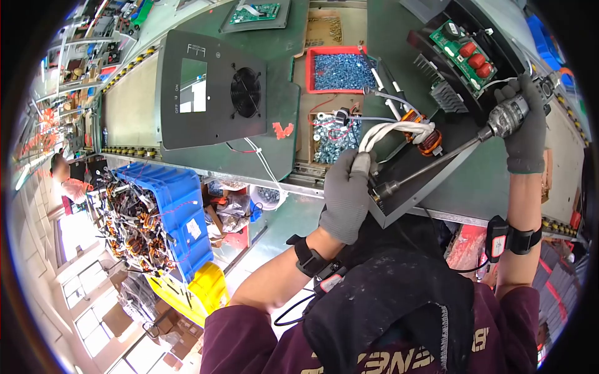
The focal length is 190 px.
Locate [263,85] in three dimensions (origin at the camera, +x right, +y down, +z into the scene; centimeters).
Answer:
(-10.1, -25.9, 41.6)

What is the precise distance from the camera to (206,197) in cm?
108.1

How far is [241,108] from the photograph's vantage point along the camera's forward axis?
35.2 cm

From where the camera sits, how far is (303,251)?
0.25 m

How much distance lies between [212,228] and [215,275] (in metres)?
0.45

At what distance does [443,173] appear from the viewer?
209 mm

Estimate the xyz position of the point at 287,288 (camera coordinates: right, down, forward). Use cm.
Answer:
(-2.6, 14.6, 26.0)

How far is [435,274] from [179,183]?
27.27 inches

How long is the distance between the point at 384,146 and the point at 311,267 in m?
0.31

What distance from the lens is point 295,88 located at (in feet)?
1.36

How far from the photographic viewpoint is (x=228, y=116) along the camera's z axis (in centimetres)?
31.9

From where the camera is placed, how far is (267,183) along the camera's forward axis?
0.52 meters

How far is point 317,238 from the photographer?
24.9cm

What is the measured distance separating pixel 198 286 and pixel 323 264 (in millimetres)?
664

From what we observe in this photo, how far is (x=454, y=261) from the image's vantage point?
457mm

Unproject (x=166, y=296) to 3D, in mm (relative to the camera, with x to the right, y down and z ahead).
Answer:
(-927, 710, 884)
